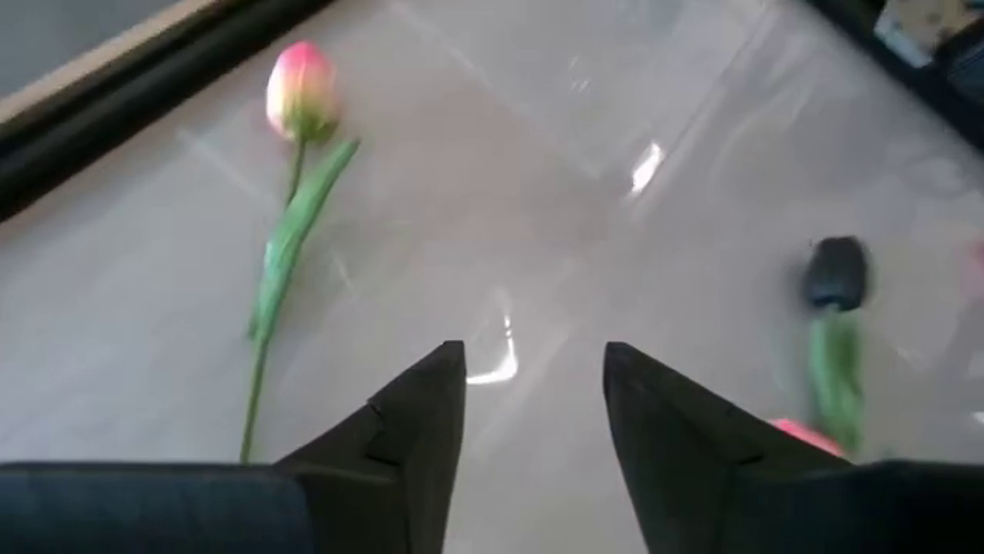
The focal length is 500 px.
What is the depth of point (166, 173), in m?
0.221
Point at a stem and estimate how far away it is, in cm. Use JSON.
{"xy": [265, 339], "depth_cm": 21.0}
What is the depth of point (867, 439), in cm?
28.8
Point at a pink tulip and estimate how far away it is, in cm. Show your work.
Pixel: (302, 102)
Endpoints: (302, 42), (302, 140)
Size in pixels = 140 − 42 = 98 px
Physical size ≈ 4.6 cm
Depth = focal length × physical size ÷ size in pixels = 500 × 4.6 ÷ 98 = 23.5 cm
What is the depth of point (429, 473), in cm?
7.0
